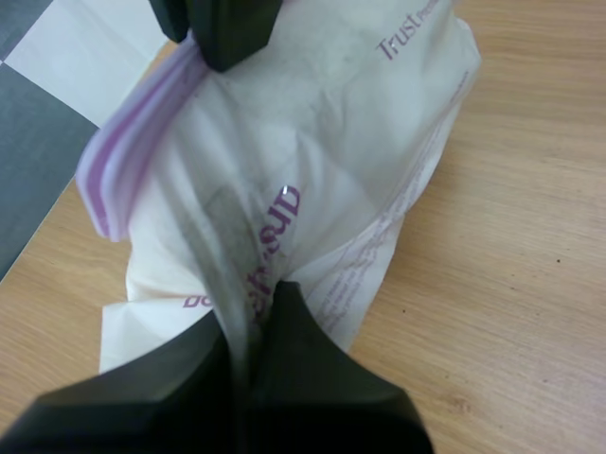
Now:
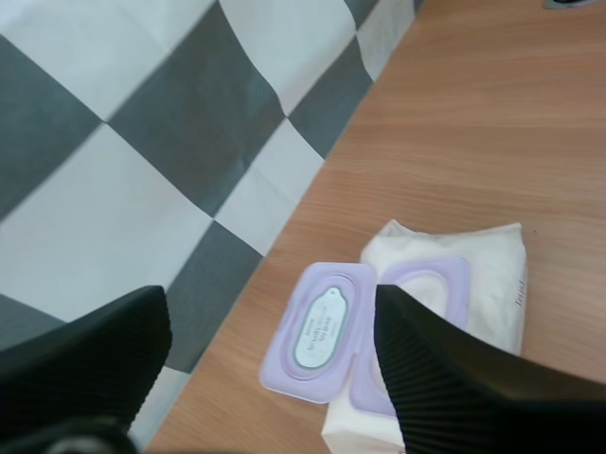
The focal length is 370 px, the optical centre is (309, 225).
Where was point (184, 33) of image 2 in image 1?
out of view
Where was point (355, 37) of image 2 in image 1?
out of view
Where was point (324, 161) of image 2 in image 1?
out of view
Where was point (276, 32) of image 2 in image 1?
out of view
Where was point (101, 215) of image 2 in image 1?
out of view
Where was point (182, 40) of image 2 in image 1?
out of view
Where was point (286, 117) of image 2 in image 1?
out of view
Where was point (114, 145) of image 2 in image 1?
out of view
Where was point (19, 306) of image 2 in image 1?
out of view
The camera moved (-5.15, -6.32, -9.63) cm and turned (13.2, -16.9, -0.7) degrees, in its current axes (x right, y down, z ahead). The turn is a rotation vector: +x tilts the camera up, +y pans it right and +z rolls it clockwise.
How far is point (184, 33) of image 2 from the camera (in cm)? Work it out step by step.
Same point in image 1: out of view, so can't triangulate
Estimated depth ≈ 34.5 cm
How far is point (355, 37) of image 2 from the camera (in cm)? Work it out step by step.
Same point in image 1: out of view, so can't triangulate
Estimated depth ≈ 55.5 cm
